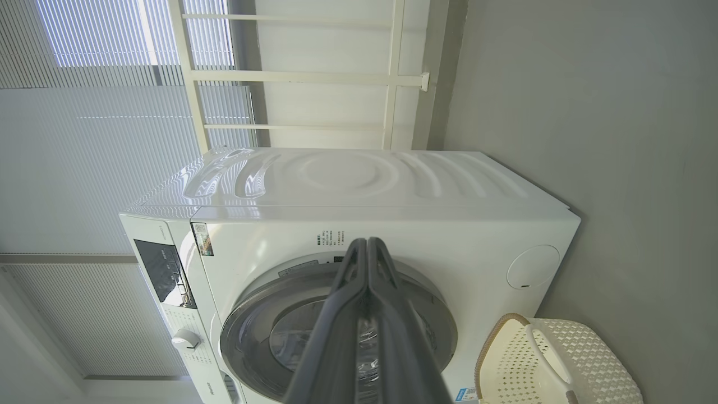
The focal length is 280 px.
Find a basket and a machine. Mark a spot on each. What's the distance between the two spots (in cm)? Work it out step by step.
Basket: pixel (583, 365), depth ≈ 38.2 cm
Machine: pixel (392, 185), depth ≈ 54.0 cm
Gap across the image ≈ 37.1 cm
Depth gap = 54.0 − 38.2 = 15.8 cm
Total distance = √(gap across the image² + depth gap²) = √(37.1² + 15.8²) = 40.3 cm
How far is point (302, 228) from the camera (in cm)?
43.2
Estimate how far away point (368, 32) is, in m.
1.00
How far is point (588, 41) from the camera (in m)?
0.46
